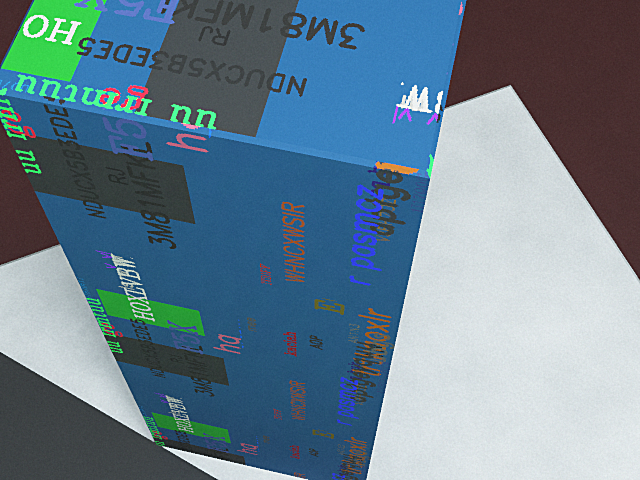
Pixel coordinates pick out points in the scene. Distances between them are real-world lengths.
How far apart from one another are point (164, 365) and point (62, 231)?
6.9 cm

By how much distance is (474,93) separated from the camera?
1384mm

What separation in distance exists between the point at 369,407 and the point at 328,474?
7.4 centimetres

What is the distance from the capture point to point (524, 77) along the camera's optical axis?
4.591ft

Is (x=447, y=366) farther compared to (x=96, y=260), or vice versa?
(x=447, y=366)

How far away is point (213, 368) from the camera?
245 millimetres

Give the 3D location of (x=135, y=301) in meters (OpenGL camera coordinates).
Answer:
(-0.043, -0.014, -0.218)

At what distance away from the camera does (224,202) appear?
6.61 inches

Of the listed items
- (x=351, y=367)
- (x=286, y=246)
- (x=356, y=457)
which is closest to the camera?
(x=286, y=246)

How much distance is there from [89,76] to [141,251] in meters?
0.049

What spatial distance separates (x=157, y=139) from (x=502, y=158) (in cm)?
25.6

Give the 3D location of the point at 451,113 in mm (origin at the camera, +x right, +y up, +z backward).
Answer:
(56, 54, -400)

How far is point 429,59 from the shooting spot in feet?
0.516

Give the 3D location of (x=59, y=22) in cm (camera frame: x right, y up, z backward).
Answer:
(-4.4, 3.7, -16.0)

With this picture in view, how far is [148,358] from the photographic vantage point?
0.820 ft

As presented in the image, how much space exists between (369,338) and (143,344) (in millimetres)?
67

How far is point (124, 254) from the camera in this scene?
197mm

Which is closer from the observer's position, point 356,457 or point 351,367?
point 351,367

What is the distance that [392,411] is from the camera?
33.6cm

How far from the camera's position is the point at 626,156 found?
1.333 m

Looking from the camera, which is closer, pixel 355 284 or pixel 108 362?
pixel 355 284

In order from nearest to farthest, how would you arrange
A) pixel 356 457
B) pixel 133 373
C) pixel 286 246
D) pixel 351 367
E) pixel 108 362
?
pixel 286 246 < pixel 351 367 < pixel 133 373 < pixel 356 457 < pixel 108 362
